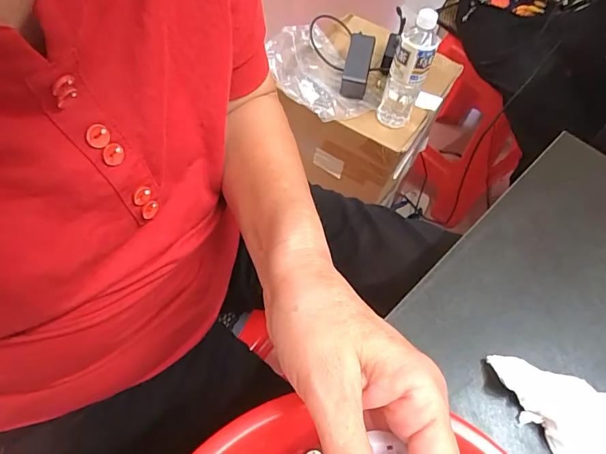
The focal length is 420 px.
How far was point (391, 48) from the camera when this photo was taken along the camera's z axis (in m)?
0.861

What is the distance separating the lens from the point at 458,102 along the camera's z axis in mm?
1480

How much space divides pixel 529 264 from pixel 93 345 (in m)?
0.339

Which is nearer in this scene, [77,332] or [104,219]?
[104,219]

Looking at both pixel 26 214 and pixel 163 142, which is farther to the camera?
pixel 163 142

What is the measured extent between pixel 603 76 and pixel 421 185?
1.633ft

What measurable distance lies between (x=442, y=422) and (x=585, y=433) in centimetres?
15.0

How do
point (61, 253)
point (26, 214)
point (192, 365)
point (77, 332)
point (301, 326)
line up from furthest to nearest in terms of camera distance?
point (192, 365) → point (77, 332) → point (61, 253) → point (26, 214) → point (301, 326)

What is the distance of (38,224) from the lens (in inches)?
8.81

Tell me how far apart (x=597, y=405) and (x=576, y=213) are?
17.7 centimetres

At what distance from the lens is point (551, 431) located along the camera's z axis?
10.07 inches

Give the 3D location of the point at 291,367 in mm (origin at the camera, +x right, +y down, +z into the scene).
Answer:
(-5, 60, 179)

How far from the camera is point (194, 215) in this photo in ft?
1.061

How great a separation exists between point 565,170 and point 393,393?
1.077 ft

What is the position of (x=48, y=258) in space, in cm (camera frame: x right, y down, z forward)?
(-14.3, 1.7, 23.6)

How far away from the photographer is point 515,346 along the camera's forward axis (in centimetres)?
28.9

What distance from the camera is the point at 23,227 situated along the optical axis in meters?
0.218

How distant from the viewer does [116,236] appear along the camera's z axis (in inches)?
10.63

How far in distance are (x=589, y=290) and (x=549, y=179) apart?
110 mm

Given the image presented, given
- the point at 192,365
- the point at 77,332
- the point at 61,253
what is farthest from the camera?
the point at 192,365

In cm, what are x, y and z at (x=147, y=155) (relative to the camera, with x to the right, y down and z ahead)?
(-9.6, -4.4, 25.9)

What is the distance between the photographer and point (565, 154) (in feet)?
1.322

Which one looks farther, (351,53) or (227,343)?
(351,53)
